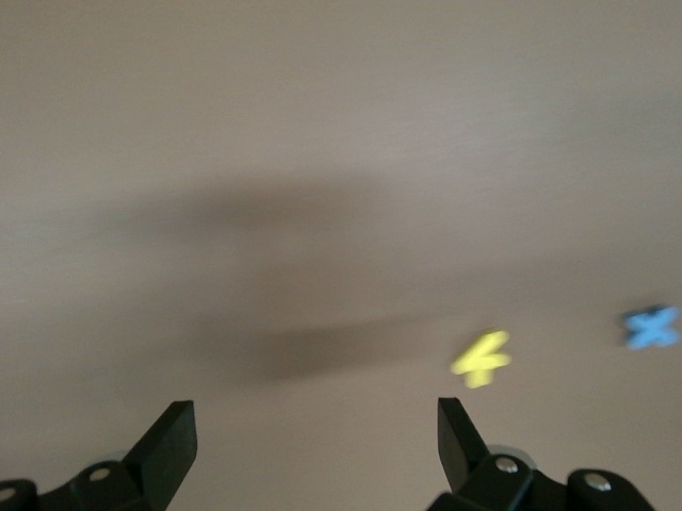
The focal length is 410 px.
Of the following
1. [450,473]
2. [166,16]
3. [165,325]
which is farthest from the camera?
[165,325]

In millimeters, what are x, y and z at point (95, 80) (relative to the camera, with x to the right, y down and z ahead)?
(-142, -101, 233)

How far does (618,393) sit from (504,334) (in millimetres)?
86

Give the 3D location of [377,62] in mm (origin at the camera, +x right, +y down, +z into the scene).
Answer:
(19, -109, 230)

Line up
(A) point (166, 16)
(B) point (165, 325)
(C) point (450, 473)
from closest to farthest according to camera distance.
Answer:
(C) point (450, 473)
(A) point (166, 16)
(B) point (165, 325)

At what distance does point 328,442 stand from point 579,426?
165 millimetres

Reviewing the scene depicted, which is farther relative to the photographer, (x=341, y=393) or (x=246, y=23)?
(x=341, y=393)

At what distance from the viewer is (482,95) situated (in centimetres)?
23.2

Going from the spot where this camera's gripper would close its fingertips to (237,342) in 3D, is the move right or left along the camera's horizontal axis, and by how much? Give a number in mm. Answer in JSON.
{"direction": "left", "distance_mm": 56}

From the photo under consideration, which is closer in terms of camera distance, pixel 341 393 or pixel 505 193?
pixel 505 193

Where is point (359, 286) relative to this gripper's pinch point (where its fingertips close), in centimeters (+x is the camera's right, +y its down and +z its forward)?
(2.1, -4.2, 8.9)

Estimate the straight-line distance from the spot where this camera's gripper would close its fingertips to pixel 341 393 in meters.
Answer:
0.106

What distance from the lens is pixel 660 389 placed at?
0.262 m

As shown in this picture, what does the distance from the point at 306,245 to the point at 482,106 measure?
0.129m

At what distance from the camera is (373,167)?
0.240 metres

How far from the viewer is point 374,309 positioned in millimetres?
255

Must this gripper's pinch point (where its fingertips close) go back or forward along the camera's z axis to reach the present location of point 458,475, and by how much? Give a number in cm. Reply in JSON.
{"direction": "back", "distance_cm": 4.3}

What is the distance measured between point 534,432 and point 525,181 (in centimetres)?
16.4

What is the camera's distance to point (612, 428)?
268 mm

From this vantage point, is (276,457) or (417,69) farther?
(276,457)

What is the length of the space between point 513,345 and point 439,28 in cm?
19.3

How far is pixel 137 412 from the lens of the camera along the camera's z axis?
269mm

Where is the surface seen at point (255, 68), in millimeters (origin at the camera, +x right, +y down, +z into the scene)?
(-50, -106, 231)

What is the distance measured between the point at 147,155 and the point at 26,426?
0.200 meters

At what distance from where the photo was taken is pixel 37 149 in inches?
9.46

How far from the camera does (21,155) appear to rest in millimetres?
241

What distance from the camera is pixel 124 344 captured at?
0.857 feet
